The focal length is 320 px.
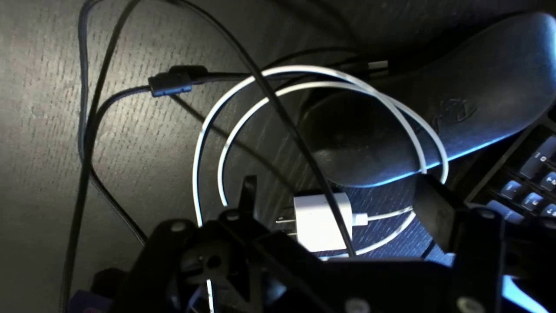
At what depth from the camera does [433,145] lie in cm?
19.7

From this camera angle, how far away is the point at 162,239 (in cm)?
10.3

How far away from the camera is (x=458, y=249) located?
0.092m

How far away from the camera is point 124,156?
0.801 feet

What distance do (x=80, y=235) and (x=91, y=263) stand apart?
0.096 feet

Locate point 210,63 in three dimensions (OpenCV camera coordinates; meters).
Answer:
(-0.048, -0.065, 0.220)

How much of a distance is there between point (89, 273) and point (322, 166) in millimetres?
233

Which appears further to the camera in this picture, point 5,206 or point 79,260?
point 79,260

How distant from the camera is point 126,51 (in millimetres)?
215

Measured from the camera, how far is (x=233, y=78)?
0.222 meters

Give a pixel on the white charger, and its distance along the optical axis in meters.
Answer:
(323, 221), 0.241 meters

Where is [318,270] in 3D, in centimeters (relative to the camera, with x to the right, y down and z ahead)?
(1.0, 2.9, 8.3)

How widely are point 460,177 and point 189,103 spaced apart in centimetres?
22.0

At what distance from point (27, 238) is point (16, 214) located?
24 mm

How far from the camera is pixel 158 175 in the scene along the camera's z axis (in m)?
0.251

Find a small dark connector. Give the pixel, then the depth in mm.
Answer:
(174, 81), 204 mm

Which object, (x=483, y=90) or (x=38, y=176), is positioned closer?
(x=483, y=90)

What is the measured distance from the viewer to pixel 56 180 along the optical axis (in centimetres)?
25.0

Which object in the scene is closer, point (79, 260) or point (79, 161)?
point (79, 161)
